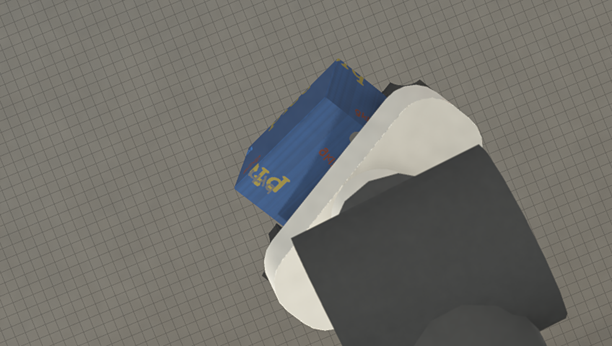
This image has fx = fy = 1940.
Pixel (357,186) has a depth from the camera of 94 centimeters.
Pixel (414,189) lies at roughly 83 centimeters from the camera.
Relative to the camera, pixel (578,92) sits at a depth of 211 centimeters.
